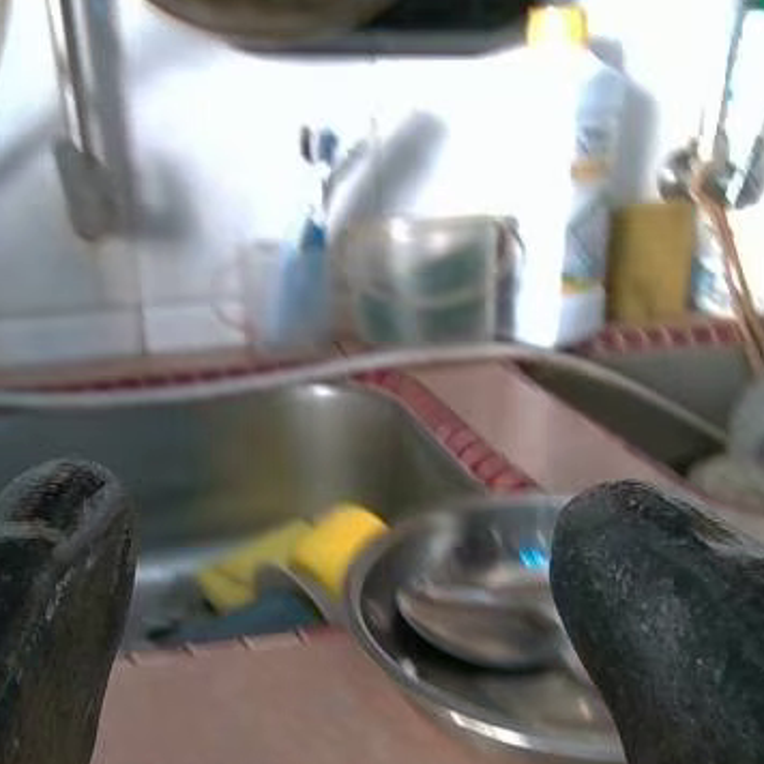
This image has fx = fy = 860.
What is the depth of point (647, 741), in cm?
8.2
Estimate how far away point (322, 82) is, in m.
0.633
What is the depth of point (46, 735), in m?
0.070
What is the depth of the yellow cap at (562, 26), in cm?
57.3
